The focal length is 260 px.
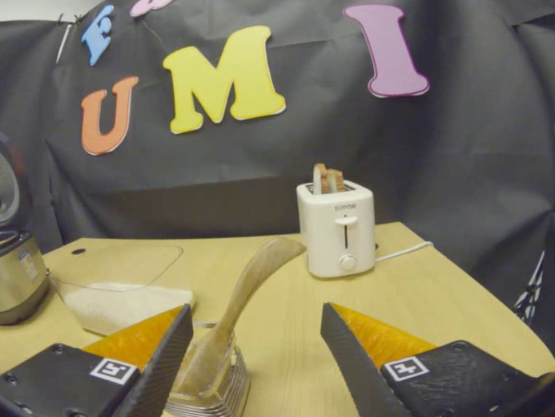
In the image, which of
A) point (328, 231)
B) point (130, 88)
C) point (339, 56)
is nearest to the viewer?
point (328, 231)

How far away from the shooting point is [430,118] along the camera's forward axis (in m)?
0.531

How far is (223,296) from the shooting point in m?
0.430

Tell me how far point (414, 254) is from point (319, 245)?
0.725 feet

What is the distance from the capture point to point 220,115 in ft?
2.145

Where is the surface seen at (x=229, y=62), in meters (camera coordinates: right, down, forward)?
(-0.119, -0.452, 0.606)

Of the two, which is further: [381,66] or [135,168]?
[135,168]

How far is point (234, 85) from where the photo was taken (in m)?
0.623

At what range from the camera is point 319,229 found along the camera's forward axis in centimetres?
44.3

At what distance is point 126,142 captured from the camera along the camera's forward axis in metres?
0.727

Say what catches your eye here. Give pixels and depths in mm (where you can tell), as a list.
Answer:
- wooden spoon [242, 301]
- chopstick holder [215, 389]
- white toaster [337, 229]: 441 mm

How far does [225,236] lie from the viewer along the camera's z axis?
746 millimetres

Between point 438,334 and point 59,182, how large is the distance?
1.285m

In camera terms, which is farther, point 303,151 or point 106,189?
point 106,189

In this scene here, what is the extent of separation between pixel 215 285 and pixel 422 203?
1.771 feet

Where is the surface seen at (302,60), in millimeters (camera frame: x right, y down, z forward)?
(72, -422, 568)

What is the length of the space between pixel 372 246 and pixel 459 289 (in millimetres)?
184

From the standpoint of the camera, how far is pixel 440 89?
493 mm
